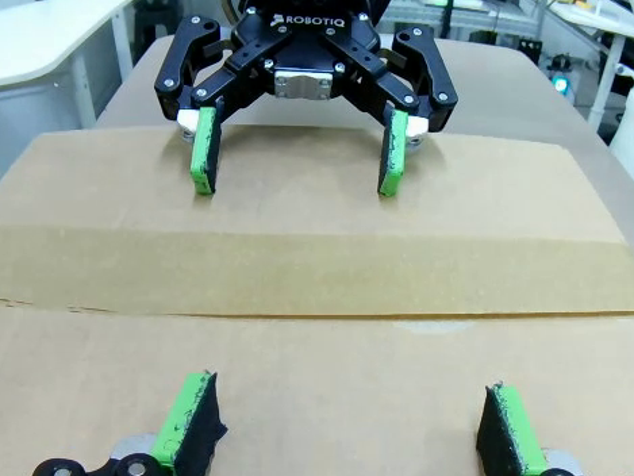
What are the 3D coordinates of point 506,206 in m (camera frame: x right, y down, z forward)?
(0.093, -0.016, 0.228)

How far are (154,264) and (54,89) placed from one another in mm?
924

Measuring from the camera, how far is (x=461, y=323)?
0.177m

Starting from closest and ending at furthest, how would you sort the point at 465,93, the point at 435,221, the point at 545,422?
the point at 545,422
the point at 435,221
the point at 465,93

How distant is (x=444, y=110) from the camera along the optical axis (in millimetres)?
235

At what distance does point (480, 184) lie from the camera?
242 mm

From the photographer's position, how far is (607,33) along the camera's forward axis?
5.302 ft

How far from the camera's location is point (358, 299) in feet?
0.608

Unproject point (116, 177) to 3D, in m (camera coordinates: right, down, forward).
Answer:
(-0.105, -0.033, 0.243)

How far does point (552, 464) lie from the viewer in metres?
0.097

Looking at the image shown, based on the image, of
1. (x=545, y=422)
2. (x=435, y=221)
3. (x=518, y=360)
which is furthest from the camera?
(x=435, y=221)

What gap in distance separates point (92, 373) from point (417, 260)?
134 millimetres

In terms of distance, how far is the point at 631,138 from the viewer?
1.888 feet

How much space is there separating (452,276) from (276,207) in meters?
0.086

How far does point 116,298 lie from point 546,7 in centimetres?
175.6

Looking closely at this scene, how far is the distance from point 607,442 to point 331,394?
0.313 ft

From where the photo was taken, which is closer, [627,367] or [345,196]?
[627,367]

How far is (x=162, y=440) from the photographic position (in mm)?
104

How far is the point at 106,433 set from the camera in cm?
13.5

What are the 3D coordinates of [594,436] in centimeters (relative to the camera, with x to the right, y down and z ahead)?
(9.2, 6.4, 13.4)

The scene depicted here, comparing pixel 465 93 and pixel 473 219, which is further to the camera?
pixel 465 93

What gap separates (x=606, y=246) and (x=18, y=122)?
1110 mm

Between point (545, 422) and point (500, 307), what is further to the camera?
point (500, 307)
